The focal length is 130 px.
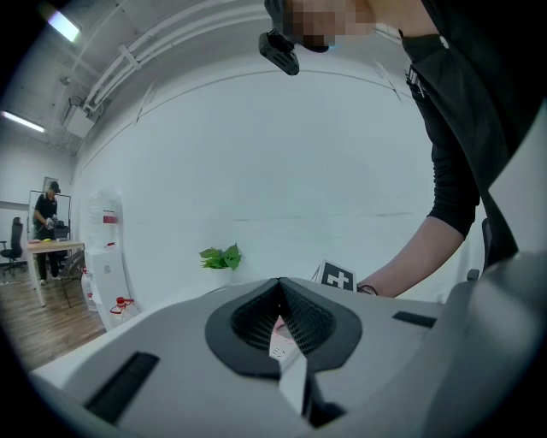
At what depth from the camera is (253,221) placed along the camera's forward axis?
609 millimetres

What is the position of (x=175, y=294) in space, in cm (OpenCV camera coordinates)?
(-63.1, 49.3, 62.8)

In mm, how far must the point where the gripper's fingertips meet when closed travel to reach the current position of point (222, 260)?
487

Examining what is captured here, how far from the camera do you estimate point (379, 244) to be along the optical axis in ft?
1.786

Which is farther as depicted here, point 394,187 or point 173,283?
point 173,283

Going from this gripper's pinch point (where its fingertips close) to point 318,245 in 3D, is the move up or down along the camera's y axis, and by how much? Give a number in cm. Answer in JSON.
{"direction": "down", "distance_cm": 7.6}

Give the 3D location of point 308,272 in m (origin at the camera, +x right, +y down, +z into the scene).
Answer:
(0.160, 0.262, 0.573)

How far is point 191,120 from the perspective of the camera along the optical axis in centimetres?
67.9

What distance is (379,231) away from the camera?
0.547m

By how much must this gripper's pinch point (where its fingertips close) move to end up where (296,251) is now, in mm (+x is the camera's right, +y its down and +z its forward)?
(90, 104, 475)

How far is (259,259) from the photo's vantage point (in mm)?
599

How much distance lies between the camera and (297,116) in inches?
23.66

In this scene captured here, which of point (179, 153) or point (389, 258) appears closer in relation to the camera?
point (389, 258)

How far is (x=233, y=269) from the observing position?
0.471 metres

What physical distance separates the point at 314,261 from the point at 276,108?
0.855 meters

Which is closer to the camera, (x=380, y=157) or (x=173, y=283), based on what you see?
(x=380, y=157)

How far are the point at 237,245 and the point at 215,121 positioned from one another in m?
0.762

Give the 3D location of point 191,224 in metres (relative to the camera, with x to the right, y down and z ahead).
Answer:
(-0.463, 0.041, 0.639)

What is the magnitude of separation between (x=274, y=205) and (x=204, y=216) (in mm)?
375

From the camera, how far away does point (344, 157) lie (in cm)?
57.4

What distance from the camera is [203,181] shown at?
25.29 inches

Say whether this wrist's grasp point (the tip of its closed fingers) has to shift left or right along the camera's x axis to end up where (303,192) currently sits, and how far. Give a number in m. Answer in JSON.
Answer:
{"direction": "right", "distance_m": 0.127}

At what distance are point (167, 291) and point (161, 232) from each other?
39.3 centimetres

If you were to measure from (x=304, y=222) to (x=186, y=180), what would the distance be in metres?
0.699

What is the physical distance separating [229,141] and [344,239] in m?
0.788
